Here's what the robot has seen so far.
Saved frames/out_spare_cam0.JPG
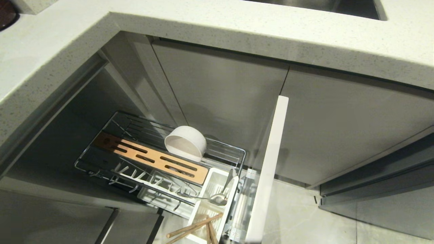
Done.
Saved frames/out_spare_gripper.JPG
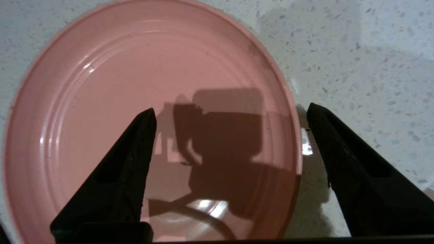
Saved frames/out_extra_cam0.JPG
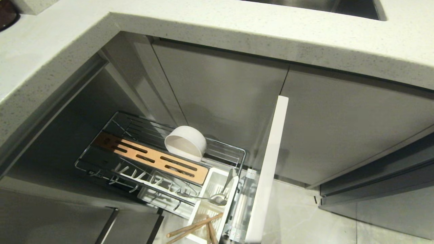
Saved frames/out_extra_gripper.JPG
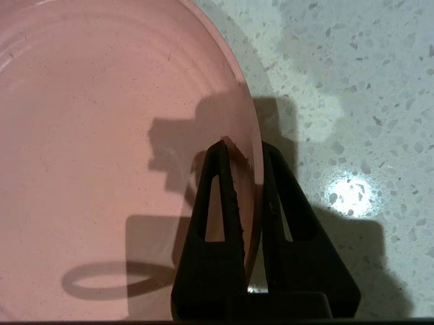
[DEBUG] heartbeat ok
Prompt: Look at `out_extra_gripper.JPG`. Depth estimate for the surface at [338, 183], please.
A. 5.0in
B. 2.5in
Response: A

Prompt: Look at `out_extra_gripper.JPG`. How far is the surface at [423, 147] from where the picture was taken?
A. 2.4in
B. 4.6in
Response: B

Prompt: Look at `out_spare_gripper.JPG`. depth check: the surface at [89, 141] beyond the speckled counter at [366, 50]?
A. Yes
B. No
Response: A

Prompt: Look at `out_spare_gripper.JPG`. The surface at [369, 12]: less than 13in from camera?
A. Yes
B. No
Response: A

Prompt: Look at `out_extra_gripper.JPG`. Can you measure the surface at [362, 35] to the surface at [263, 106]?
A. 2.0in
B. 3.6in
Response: A

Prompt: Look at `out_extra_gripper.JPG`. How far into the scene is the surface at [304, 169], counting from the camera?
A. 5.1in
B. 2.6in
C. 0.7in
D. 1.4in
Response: A

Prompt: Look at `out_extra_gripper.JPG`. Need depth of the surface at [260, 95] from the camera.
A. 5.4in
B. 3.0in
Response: A

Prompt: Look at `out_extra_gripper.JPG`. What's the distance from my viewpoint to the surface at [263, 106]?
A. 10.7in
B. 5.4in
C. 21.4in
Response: B

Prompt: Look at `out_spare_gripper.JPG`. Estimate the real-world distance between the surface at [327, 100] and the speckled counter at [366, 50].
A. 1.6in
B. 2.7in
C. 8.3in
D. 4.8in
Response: A

